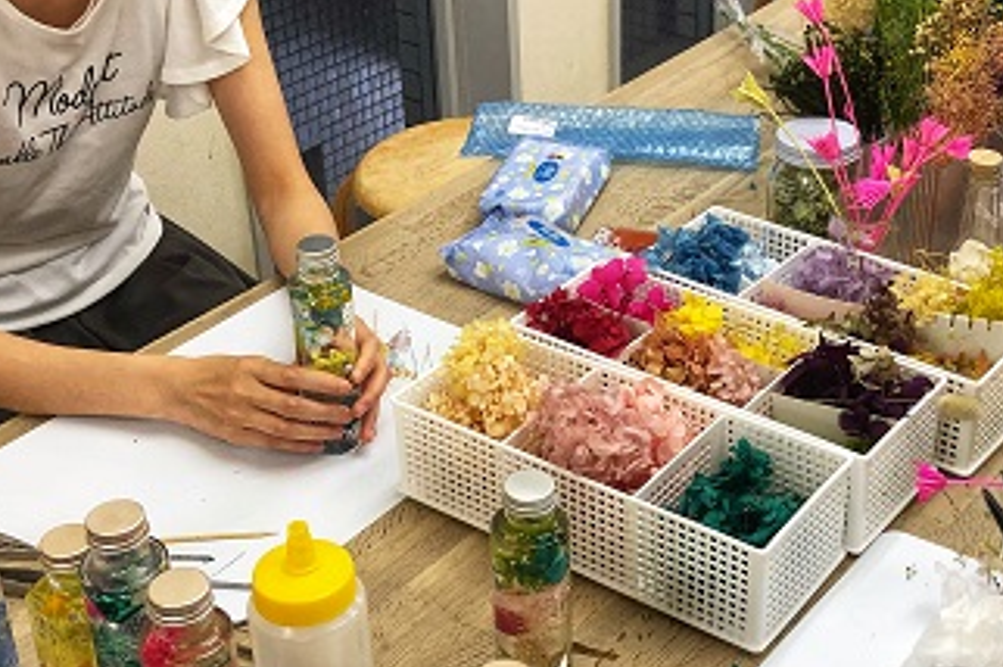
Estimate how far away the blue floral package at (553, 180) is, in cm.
158.1
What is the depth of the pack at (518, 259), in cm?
143.9
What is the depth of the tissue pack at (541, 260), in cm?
143.9
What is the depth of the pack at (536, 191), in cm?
158.1
